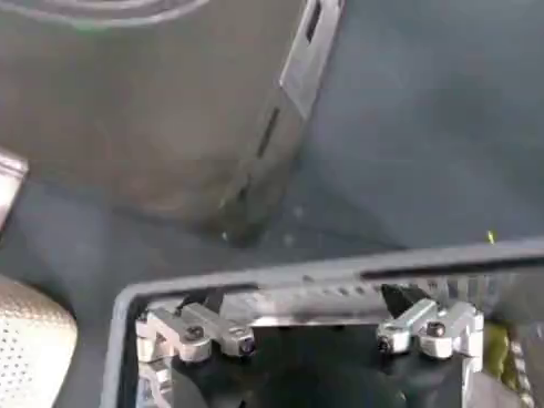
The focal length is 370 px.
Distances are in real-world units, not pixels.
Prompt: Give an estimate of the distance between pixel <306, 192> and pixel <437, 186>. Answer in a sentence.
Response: The vector from pixel <306, 192> to pixel <437, 186> has a length of 17.8 cm.

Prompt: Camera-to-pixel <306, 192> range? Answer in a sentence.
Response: Pixel <306, 192> lies at roughly 53.3 cm from the camera.

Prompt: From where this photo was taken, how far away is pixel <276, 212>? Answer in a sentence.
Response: By my estimate, pixel <276, 212> is 54.4 cm from the camera.

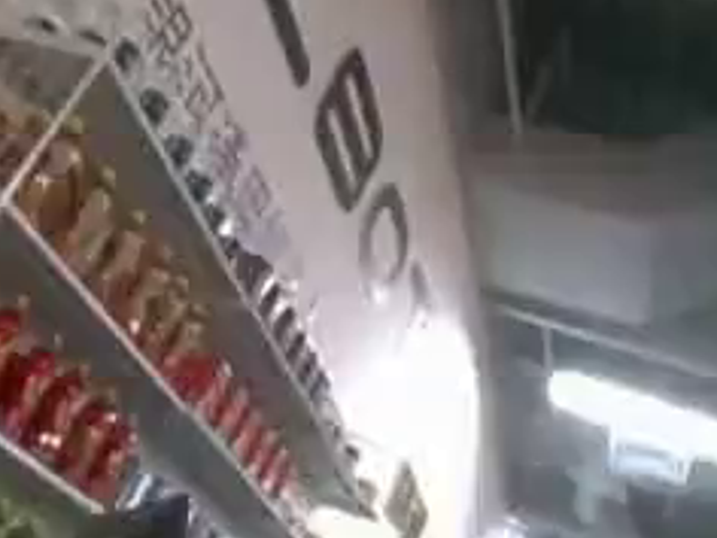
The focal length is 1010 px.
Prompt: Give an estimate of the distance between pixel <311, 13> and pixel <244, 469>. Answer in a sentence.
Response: The vector from pixel <311, 13> to pixel <244, 469> has a length of 142.5 cm.

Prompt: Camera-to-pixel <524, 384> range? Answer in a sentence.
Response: Pixel <524, 384> lies at roughly 733.3 cm from the camera.

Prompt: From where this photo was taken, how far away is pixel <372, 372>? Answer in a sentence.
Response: By my estimate, pixel <372, 372> is 477.9 cm from the camera.

